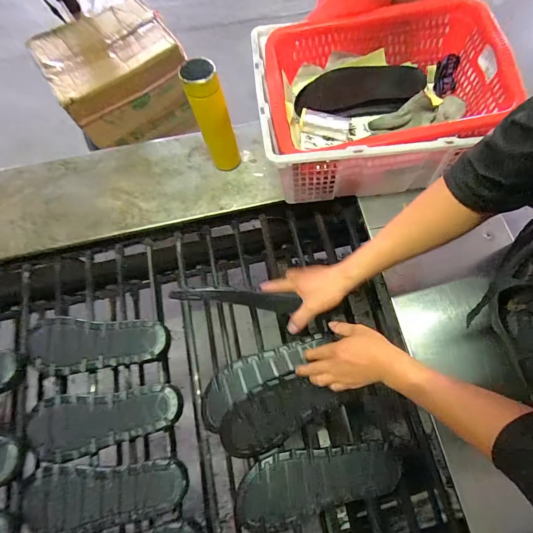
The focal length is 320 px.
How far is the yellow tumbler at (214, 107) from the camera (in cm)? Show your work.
Endpoints: (193, 58), (230, 171)
Actual size ≈ 24.2 cm
Size in pixels = √((230 - 193)² + (171 - 58)²) = 119 px
Depth = focal length × actual size / size in pixels = 320 × 24.2 / 119 = 65.1 cm
